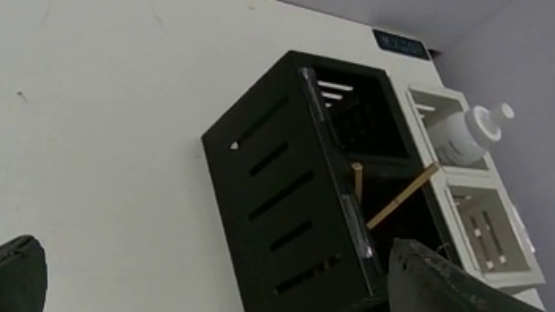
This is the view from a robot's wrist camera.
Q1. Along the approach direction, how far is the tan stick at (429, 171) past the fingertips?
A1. ~21.8 cm

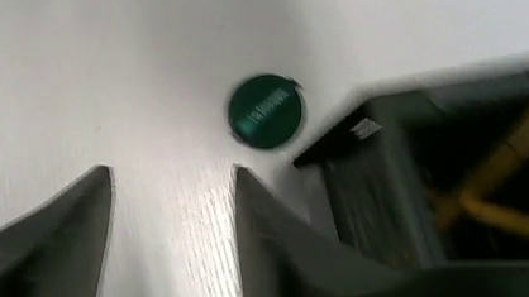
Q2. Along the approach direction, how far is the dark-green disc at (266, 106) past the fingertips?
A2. ~13.2 cm

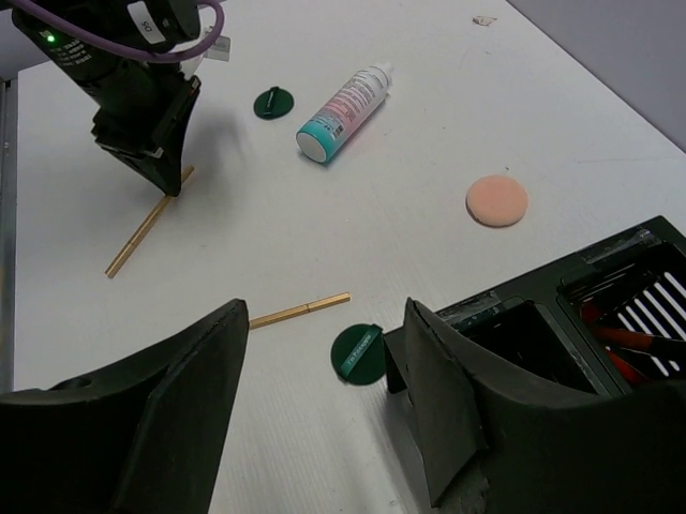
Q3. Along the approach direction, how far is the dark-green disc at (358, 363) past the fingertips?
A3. ~7.7 cm

